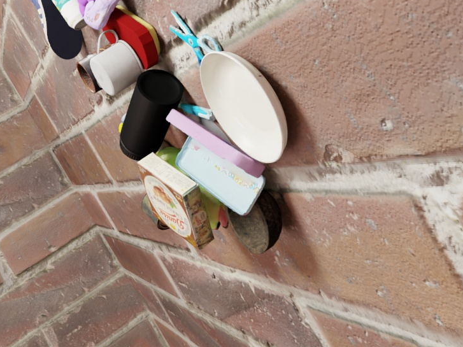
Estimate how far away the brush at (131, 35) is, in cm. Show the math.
Edges: (110, 15), (158, 60)
Physical size across the line of sight ≈ 12.2 cm
Apparent size = √((158 - 110)² + (60 - 15)²) = 66 px
Focal length ≈ 580 px
Depth = focal length · physical size / apparent size = 580 · 12.2 / 66 = 107.2 cm
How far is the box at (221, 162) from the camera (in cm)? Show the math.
Edges: (166, 118), (263, 186)
Physical size across the line of sight ≈ 19.9 cm
Apparent size = √((263 - 166)² + (186 - 118)²) = 118 px
Depth = focal length · physical size / apparent size = 580 · 19.9 / 118 = 97.8 cm
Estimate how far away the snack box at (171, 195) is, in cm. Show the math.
Edges: (137, 161), (212, 240)
Physical size across the line of sight ≈ 20.2 cm
Apparent size = √((212 - 137)² + (240 - 161)²) = 109 px
Depth = focal length · physical size / apparent size = 580 · 20.2 / 109 = 107.5 cm
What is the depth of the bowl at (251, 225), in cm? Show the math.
Edges: (232, 210), (255, 253)
Physical size across the line of sight ≈ 8.4 cm
Apparent size = √((255 - 232)² + (253 - 210)²) = 49 px
Depth = focal length · physical size / apparent size = 580 · 8.4 / 49 = 99.4 cm
